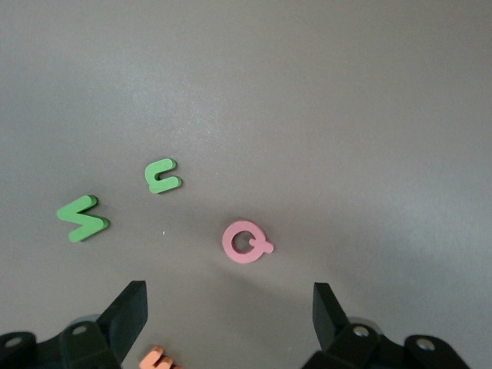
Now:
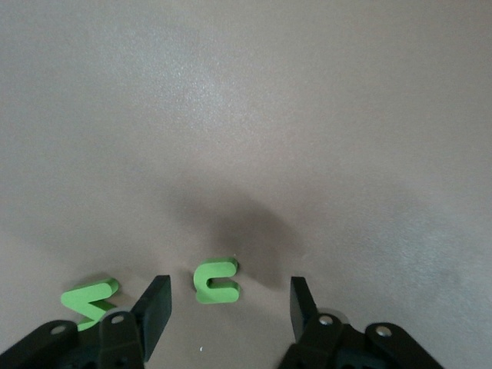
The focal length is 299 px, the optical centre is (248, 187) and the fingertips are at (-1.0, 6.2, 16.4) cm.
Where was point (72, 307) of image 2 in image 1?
[66, 219]
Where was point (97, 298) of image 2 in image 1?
[82, 208]
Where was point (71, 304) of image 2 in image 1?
[65, 217]
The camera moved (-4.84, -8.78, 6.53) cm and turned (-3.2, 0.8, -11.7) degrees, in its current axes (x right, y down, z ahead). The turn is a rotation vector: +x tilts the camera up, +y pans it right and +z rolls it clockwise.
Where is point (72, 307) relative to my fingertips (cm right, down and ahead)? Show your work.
Same point in image 1: (66, 219)
Lens distortion: small
With the camera's turn undone = (66, 219) rotated by (3.2, -0.8, 11.7) degrees = (59, 164)
Parallax in y = 164 − 307 = -143 px
Pixels from centre = 164 − 187 = -23 px
Depth = (focal length × move down − pixels from centre × move ahead) ÷ parallax = (299 × (-8.78) − (-23) × 6.53) ÷ (-143) = (-2625.22 − (-150.19)) ÷ (-143) = -2475.03 ÷ (-143) = 17.3 cm
Right of the camera = (x − centre x) × depth ÷ focal length = (72 − 248) × 17.3 ÷ 299 = -10.2 cm
Down from the camera = (y − centre y) × depth ÷ focal length = (307 − 187) × 17.3 ÷ 299 = 6.9 cm
Offset = (right, down, depth) − fingertips = (-10.2, 6.9, 17.3) − (-1.0, 6.2, 16.4) = (-9.2, 0.7, 0.9) cm
If I closed now, would that point be between the fingertips? no
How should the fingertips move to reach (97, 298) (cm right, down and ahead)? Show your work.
Same point in image 1: (82, 208)
Lens distortion: small
With the camera's turn undone = (82, 208) rotated by (3.2, -0.8, 11.7) degrees = (77, 157)
Parallax in y = 157 − 298 = -141 px
Pixels from centre = 157 − 187 = -30 px
Depth = (focal length × move down − pixels from centre × move ahead) ÷ parallax = (299 × (-8.78) − (-30) × 6.53) ÷ (-141) = (-2625.22 − (-195.9)) ÷ (-141) = -2429.32 ÷ (-141) = 17.2 cm
Right of the camera ≈ -8.8 cm
Down from the camera ≈ 6.5 cm
Offset = (right, down, depth) − fingertips = (-8.8, 6.5, 17.2) − (-1.0, 6.2, 16.4) = (-7.8, 0.3, 0.8) cm
If I closed now, would that point be between the fingertips? no
